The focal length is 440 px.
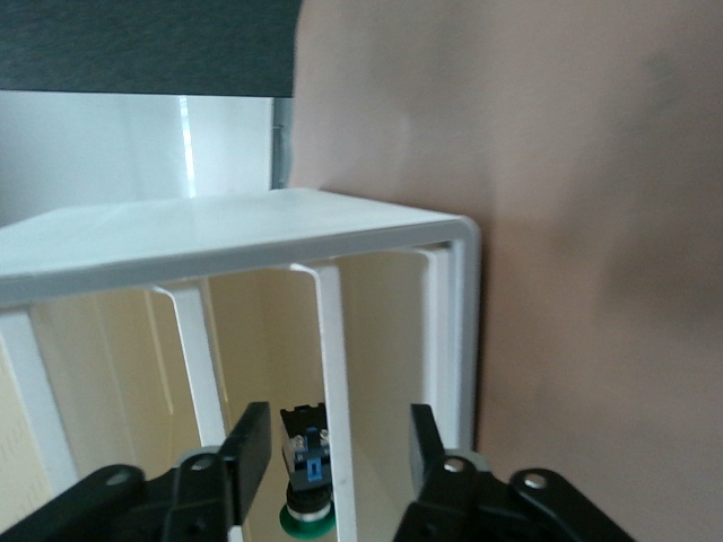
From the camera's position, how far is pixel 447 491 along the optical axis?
106 millimetres

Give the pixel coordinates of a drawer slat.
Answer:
[330, 361]

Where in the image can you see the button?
(305, 480)

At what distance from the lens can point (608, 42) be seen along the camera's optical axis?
167 millimetres

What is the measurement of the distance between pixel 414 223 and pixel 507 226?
0.164ft

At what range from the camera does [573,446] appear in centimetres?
20.6

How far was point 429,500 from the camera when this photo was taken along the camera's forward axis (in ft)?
0.329

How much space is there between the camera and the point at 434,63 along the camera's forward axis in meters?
0.280

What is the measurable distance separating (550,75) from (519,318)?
0.119m

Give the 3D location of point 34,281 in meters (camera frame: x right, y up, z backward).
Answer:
(-0.137, -0.002, -0.180)

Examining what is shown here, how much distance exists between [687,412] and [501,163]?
0.461 ft

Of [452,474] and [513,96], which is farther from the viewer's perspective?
[513,96]

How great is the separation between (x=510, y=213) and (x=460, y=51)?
10.3 centimetres

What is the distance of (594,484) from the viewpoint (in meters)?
0.196

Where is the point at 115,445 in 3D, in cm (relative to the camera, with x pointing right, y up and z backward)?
(-18.1, -12.3, -31.6)

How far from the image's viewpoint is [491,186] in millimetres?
242

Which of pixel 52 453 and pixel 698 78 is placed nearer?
pixel 698 78

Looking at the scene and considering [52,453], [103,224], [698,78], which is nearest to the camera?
[698,78]

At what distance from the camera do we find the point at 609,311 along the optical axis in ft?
0.591
